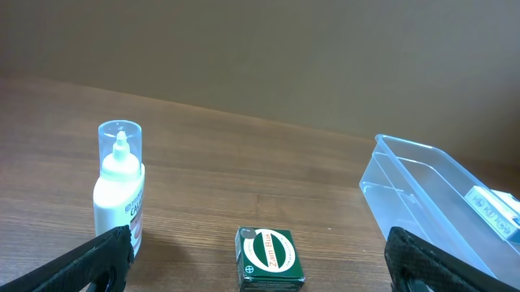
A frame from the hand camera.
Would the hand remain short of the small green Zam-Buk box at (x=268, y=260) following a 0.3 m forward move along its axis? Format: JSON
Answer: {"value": false}
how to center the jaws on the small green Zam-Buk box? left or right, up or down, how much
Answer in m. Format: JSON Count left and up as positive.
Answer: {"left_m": -0.008, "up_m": -0.143}
